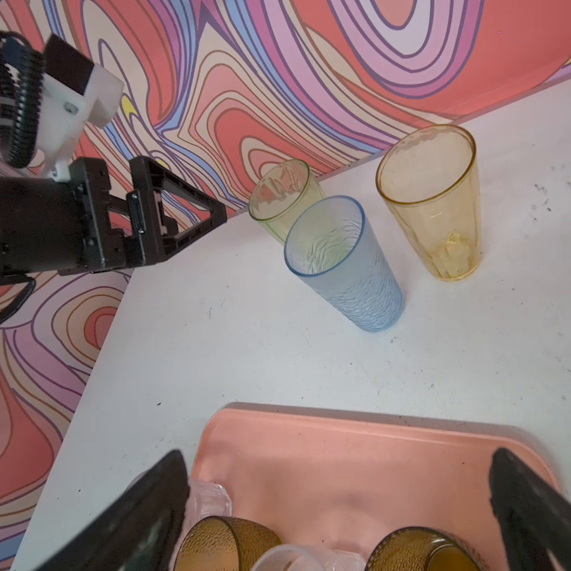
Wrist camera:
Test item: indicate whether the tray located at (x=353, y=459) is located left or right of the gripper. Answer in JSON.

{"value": "right"}

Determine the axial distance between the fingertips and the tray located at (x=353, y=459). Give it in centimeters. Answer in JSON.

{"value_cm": 14.8}

